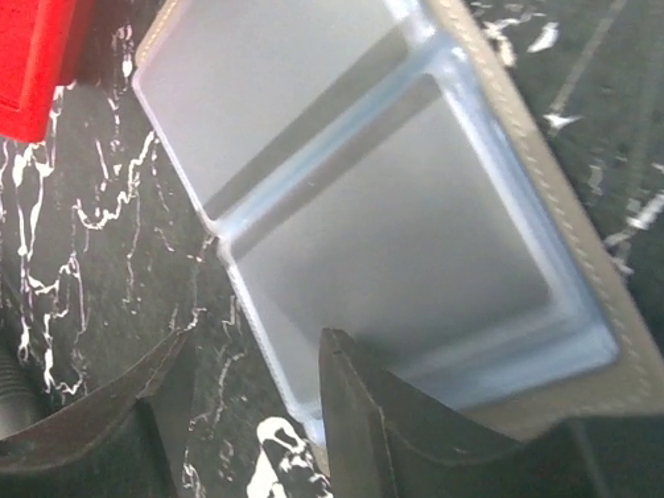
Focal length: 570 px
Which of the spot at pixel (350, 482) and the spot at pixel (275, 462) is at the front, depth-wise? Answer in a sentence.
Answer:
Of the spot at pixel (350, 482) and the spot at pixel (275, 462), the one in front from the camera's view is the spot at pixel (350, 482).
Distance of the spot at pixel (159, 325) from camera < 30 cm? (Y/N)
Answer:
Y
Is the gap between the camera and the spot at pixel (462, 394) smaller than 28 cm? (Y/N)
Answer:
Y
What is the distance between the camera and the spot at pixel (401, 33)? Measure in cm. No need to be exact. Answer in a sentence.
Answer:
The spot at pixel (401, 33) lies at roughly 13 cm from the camera.
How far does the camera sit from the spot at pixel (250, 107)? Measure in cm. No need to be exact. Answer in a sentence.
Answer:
The spot at pixel (250, 107) appears at a camera distance of 16 cm.
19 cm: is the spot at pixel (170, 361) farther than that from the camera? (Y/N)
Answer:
N
